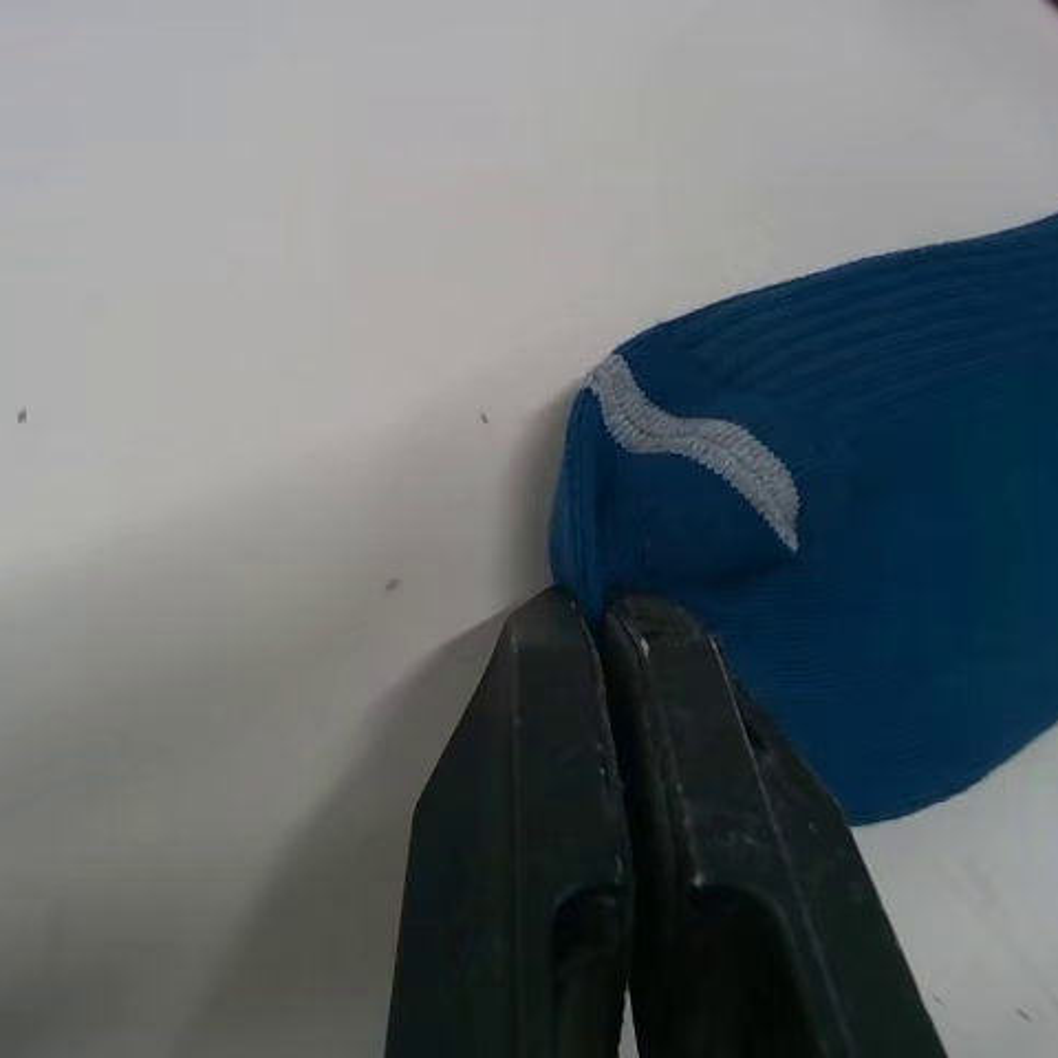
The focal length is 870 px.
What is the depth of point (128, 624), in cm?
9.1
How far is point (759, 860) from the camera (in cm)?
5.9
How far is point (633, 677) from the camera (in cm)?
7.4
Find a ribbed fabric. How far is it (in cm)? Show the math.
Position in the image: (986, 408)
Endpoints: (844, 267), (1009, 753)
Size in pixels = sqrt((1009 - 844)^2 + (753 - 267)^2) = 513 px
Actual size ≈ 7.6 cm
Distance from the camera = focal length * actual size / size in pixels = 870 * 7.6 / 513 = 12.9 cm
